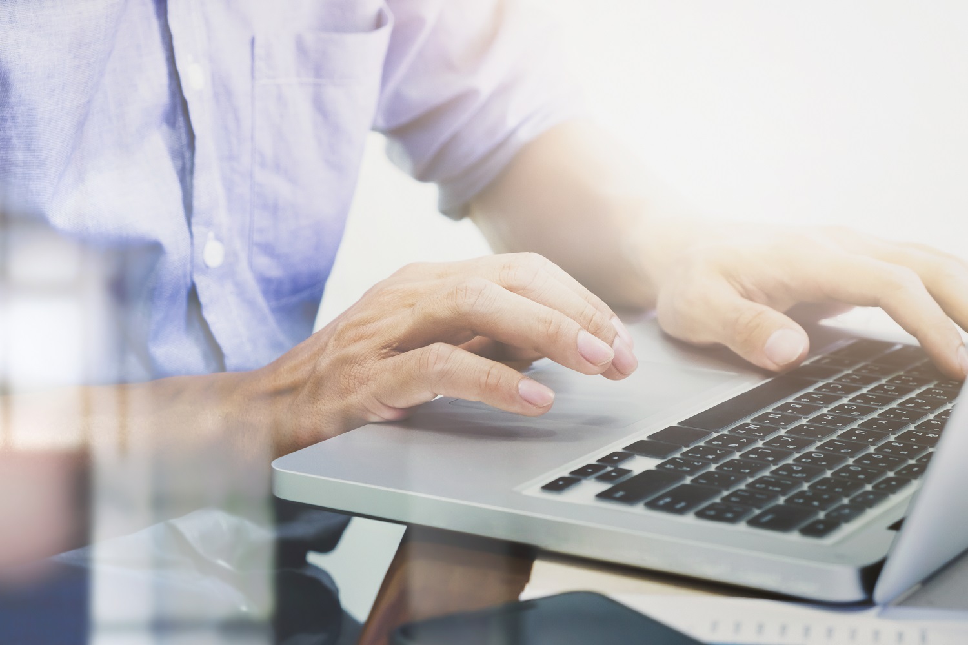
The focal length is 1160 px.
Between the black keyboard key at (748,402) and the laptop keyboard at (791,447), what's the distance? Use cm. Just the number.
6.8
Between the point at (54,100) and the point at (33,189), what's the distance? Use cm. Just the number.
5.4
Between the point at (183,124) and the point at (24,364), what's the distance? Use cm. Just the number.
18.1
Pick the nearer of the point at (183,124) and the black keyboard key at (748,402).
black keyboard key at (748,402)
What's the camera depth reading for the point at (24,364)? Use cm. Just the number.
70.7
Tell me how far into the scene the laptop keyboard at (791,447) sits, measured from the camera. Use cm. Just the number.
50.0
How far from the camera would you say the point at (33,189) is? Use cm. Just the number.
68.4
